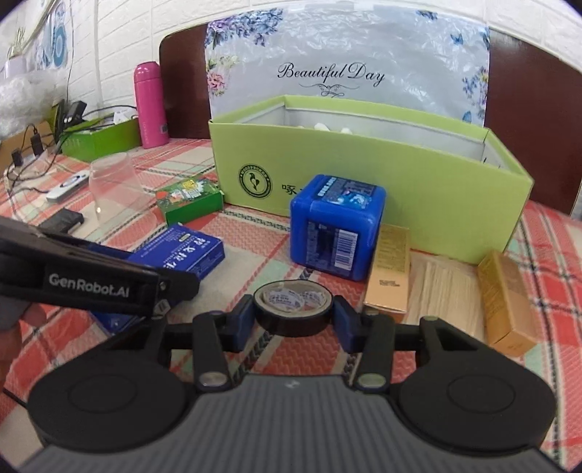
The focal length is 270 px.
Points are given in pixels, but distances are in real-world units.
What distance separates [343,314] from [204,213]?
195 mm

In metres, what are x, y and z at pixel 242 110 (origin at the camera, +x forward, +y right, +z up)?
(0.266, -0.054, 0.135)

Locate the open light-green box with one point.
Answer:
[400,204]

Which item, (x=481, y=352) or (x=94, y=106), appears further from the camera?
(x=94, y=106)

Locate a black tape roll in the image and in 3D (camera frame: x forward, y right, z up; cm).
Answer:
(293, 328), at (12.1, 0.1, -4.3)

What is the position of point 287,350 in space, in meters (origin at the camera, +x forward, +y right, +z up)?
(0.143, -0.003, -0.064)

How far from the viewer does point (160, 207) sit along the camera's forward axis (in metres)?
0.246

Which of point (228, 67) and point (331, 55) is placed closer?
point (331, 55)

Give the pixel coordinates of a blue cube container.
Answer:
[337,226]

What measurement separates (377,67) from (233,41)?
258mm

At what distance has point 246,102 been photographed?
17.51 inches

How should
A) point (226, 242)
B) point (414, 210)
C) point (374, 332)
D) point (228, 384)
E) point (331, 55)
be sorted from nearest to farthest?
point (228, 384), point (374, 332), point (414, 210), point (226, 242), point (331, 55)

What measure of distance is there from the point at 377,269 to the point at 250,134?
0.150 metres

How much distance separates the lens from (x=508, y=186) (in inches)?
5.72

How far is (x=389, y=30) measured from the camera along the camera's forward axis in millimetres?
282

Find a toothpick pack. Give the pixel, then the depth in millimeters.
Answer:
[444, 291], 166 millimeters

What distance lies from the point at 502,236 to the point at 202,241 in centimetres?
23.8

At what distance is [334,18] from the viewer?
0.994 ft

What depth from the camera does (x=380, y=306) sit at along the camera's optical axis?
13.3 cm

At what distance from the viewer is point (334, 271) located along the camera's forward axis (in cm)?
18.9

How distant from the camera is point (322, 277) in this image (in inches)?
7.54
